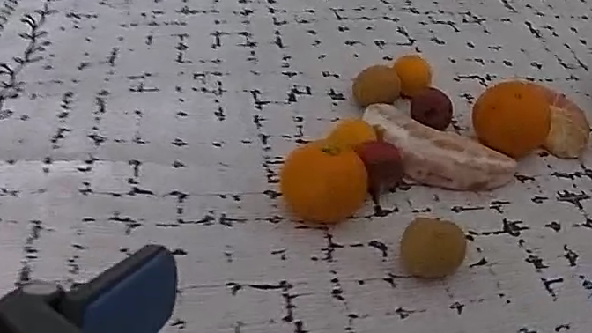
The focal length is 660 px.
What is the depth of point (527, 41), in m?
0.486
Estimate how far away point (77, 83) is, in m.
0.357
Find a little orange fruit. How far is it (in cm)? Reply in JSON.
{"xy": [410, 74], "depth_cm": 39.0}
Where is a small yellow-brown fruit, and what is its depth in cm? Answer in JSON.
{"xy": [432, 246], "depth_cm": 26.7}
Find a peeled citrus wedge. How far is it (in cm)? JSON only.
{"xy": [448, 160], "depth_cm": 32.1}
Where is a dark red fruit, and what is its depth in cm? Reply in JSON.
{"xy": [382, 165], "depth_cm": 31.1}
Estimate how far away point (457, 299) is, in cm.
26.2
